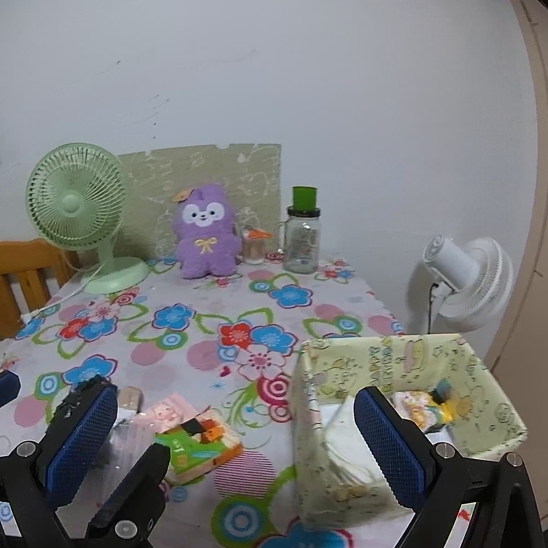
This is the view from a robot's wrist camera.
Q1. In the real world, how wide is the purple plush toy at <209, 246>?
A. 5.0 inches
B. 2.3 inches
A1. A. 5.0 inches

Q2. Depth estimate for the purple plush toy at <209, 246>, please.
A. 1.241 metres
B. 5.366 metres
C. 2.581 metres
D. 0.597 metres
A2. D. 0.597 metres

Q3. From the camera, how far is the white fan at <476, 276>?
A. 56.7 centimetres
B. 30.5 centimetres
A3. A. 56.7 centimetres

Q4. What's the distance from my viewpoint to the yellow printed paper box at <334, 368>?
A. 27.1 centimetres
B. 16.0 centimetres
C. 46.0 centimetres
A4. A. 27.1 centimetres

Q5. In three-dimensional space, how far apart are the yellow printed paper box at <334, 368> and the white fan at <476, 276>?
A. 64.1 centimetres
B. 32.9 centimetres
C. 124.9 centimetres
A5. A. 64.1 centimetres

